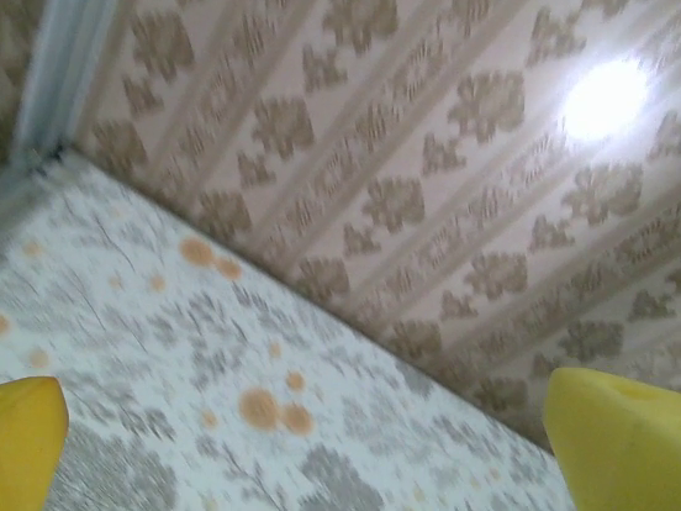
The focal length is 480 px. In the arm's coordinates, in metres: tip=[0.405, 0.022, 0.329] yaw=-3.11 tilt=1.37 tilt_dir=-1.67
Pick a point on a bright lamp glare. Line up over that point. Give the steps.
Bright lamp glare: at (605, 96)
Where the gripper would land: below the image
Gap right in the image ~ 0.269 m
Gap up in the image ~ 0.327 m
Image right, in the arm's axes = (cos(yaw), sin(yaw)) = (cos(-3.11), sin(-3.11)) = (-1.000, -0.032)
Image up, in the arm's axes = (-sin(yaw), cos(yaw)) = (0.032, -1.000)
Move = gap right * image right + gap up * image up = 0.269 * (-1.000, -0.032) + 0.327 * (0.032, -1.000) = (-0.259, -0.336) m
New position = tip + move = (0.405, 0.022) + (-0.259, -0.336) = (0.146, -0.314) m
Distance to move = sqrt((-0.259)**2 + (-0.336)**2) = 0.424 m
Lined up before the move (within 0.02 m)? 0.424 >= 0.02, so no
